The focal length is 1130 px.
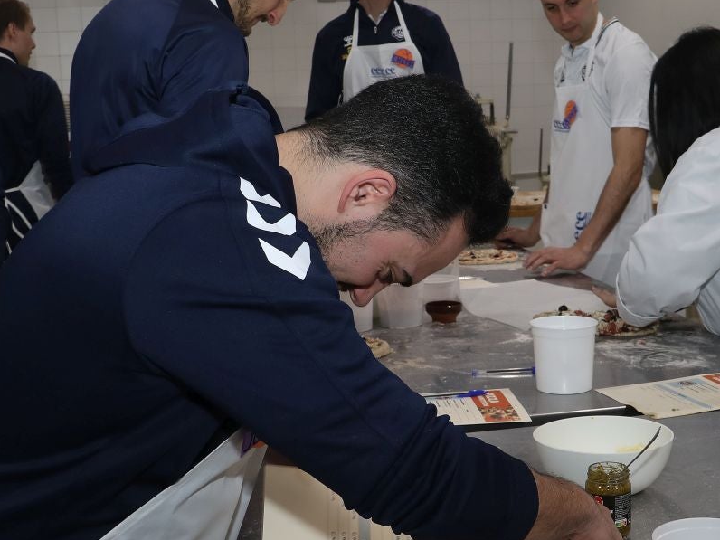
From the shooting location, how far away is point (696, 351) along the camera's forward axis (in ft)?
8.31

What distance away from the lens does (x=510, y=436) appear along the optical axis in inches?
78.2

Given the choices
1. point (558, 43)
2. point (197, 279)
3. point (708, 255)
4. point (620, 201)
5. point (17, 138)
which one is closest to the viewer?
point (197, 279)

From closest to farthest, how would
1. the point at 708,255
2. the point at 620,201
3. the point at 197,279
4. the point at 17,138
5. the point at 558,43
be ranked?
the point at 197,279 < the point at 708,255 < the point at 620,201 < the point at 17,138 < the point at 558,43

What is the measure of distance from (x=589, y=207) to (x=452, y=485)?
3.03 meters

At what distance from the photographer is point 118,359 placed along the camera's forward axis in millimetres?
1147

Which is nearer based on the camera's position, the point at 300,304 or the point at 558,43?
the point at 300,304

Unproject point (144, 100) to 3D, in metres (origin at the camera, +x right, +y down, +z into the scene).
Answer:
(-0.55, -0.43, 2.96)

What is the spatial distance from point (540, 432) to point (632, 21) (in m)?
5.51

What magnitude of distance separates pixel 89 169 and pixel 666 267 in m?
1.58

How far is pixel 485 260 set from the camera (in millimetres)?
3897

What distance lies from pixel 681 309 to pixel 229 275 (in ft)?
6.02

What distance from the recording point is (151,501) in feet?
4.10

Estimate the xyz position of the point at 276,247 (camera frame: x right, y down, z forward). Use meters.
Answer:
(-0.08, -0.02, 1.10)

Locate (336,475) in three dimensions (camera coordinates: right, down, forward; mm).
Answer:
(-23, 203, 1121)

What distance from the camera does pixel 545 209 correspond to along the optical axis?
427 cm

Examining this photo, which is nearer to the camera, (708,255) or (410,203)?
(410,203)

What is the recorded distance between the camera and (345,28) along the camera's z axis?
16.3ft

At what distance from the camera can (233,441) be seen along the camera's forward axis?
4.23 ft

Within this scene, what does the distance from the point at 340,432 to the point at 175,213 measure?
26 centimetres

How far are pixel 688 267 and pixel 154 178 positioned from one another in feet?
5.48

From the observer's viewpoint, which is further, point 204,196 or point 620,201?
point 620,201

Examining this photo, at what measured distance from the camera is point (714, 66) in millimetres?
2629
